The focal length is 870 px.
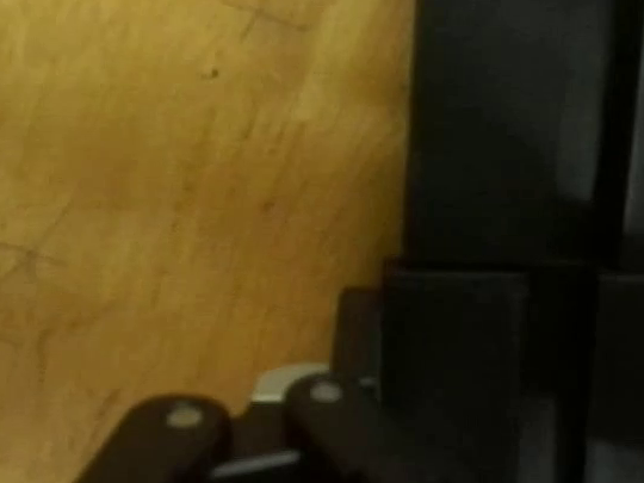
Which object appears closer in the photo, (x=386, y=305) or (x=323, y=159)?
(x=386, y=305)

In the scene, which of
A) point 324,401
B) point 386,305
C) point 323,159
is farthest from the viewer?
point 323,159

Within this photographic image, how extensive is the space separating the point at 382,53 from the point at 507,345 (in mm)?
58

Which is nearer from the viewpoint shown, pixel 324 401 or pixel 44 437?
pixel 324 401

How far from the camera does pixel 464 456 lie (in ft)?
0.475

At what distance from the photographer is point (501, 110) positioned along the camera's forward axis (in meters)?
0.144

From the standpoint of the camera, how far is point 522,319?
141 millimetres

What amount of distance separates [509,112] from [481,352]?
40 millimetres

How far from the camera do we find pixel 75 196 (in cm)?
16.6

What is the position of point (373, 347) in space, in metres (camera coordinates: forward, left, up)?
(0.135, -0.008, -0.016)

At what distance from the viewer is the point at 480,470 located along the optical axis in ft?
0.476

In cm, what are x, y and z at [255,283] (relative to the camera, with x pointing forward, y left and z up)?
(16.8, 1.2, -0.8)

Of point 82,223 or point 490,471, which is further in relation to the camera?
point 82,223

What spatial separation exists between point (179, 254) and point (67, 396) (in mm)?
36

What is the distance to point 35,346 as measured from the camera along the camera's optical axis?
0.171 metres

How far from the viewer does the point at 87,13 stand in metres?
0.159

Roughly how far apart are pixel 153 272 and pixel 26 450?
4.3cm

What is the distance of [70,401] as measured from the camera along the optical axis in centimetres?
17.3

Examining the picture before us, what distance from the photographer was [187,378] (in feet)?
0.565

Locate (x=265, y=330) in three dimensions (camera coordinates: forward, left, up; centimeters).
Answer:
(17.0, 1.1, -1.7)

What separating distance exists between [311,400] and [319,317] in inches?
1.99

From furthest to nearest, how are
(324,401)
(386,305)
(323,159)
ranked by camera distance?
1. (323,159)
2. (386,305)
3. (324,401)
